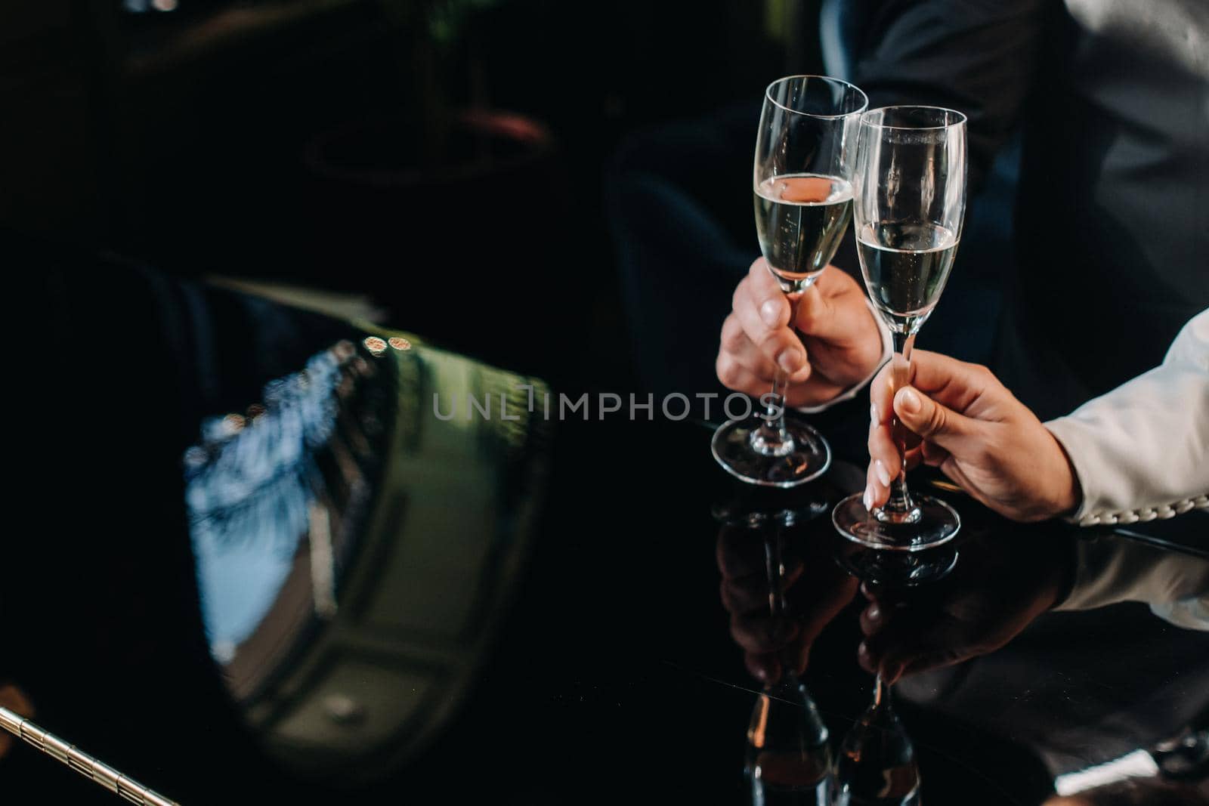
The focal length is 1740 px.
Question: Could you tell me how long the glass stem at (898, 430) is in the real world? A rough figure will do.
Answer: 10 cm

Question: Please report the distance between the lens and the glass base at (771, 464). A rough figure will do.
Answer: 94 cm

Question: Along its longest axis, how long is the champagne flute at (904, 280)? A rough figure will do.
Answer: 21 cm

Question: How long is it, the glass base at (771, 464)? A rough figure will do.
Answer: 7 cm

